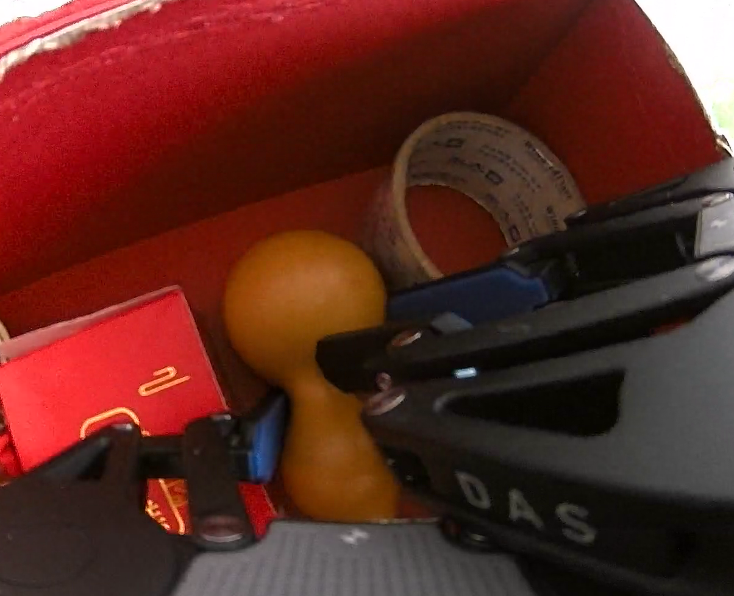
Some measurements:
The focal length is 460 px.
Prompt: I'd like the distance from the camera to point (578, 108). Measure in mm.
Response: 150

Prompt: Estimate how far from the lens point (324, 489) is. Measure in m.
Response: 0.127

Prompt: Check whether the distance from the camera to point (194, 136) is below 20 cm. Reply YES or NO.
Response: YES

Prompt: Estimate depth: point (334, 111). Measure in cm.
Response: 14.4

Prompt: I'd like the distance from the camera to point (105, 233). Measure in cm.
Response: 15.7

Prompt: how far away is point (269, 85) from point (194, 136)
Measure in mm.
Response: 28

